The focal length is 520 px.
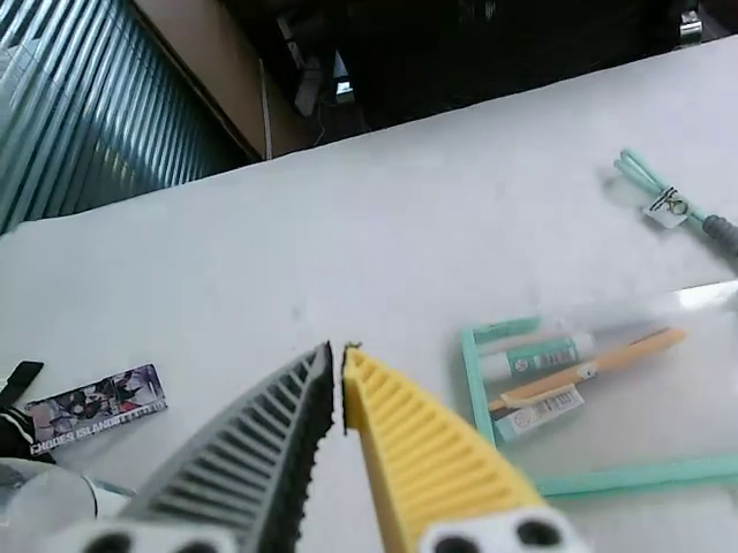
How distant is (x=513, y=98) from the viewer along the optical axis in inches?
21.12

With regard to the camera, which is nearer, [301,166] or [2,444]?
[2,444]

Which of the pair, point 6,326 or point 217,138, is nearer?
point 6,326

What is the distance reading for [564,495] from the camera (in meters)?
0.33

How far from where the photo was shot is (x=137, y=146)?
3.288 feet

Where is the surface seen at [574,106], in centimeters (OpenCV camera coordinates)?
(20.0, -16.4, 51.0)

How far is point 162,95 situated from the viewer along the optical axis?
1114mm

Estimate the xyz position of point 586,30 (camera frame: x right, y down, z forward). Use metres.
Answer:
(0.261, -0.294, 0.630)

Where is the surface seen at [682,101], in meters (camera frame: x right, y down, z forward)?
(0.287, -0.159, 0.480)

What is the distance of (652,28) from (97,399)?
75.5 centimetres

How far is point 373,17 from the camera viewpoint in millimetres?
599

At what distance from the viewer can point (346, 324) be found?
1.462 feet

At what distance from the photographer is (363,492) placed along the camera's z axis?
1.200ft

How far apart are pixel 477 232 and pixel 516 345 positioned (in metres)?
0.11

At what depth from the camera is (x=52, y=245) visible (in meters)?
0.60

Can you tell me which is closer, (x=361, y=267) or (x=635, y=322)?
(x=635, y=322)

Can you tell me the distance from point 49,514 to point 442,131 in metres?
0.45

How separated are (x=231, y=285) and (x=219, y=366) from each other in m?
0.09

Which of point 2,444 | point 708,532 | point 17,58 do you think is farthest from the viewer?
point 17,58

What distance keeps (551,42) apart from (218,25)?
90.1cm

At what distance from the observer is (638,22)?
647 millimetres

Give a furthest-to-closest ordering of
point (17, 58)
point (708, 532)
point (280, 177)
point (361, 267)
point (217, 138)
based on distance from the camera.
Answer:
point (217, 138)
point (17, 58)
point (280, 177)
point (361, 267)
point (708, 532)

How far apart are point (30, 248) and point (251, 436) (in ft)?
2.07
